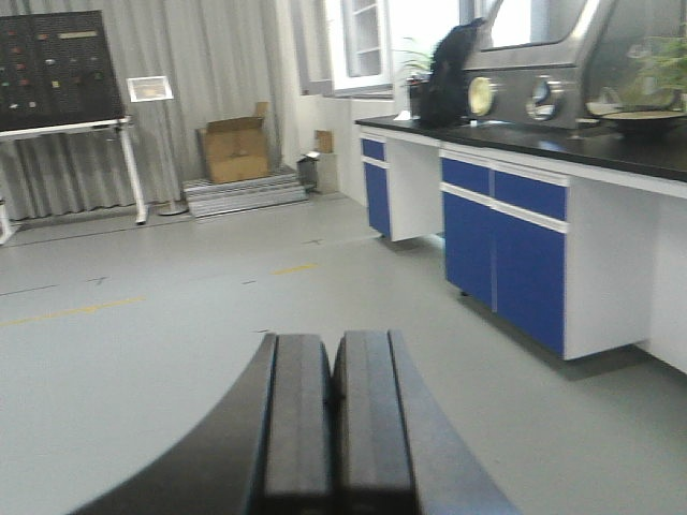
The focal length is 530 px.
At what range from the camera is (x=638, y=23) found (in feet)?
5.45

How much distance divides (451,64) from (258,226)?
6.765 ft

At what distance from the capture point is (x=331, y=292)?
259.9 centimetres

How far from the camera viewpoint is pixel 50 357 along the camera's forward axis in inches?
86.26

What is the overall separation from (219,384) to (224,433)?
1893 millimetres

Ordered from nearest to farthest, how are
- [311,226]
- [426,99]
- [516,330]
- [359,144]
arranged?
[516,330] → [426,99] → [311,226] → [359,144]

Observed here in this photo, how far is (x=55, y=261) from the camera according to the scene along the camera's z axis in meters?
3.50

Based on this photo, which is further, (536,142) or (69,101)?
(69,101)

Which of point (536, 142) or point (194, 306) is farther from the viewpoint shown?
point (194, 306)

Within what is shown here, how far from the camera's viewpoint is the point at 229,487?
7.2cm

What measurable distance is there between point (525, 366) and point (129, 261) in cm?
248.0

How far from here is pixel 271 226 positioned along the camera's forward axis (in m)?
3.86

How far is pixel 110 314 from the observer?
8.424ft

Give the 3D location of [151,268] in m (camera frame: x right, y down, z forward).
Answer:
(-1.074, 0.208, 3.176)

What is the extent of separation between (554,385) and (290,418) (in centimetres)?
184.4

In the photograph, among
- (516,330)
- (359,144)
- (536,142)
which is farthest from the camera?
(359,144)

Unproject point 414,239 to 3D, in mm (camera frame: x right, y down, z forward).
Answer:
(512, 36, 3272)

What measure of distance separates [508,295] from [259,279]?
1363 millimetres

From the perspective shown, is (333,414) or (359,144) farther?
(359,144)

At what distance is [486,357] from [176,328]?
1.31m

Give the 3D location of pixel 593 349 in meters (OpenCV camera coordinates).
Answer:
(0.840, 0.372, 1.722)

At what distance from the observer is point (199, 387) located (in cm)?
186.7

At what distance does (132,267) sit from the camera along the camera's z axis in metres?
3.23
